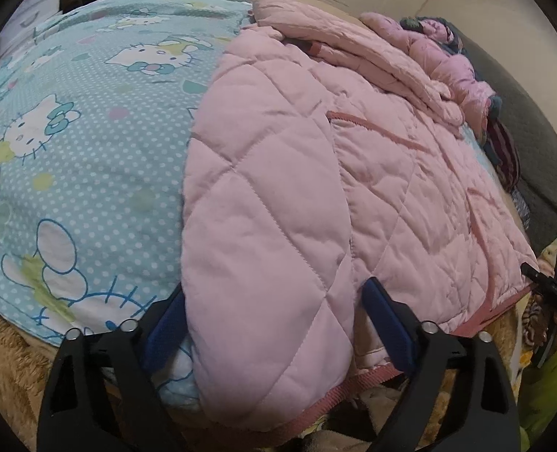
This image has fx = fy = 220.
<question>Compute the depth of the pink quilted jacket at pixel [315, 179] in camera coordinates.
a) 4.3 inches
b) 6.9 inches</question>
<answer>a)</answer>
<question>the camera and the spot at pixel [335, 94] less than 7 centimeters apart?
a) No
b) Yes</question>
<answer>a)</answer>
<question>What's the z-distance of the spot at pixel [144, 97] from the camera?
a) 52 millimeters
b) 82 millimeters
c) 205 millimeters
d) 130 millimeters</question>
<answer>d)</answer>
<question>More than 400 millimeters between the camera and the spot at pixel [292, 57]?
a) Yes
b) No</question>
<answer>b)</answer>
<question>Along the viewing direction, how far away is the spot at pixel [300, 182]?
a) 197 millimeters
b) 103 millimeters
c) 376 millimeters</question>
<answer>b)</answer>
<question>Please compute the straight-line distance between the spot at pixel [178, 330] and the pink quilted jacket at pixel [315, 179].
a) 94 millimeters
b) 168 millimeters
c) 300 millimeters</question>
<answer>a)</answer>
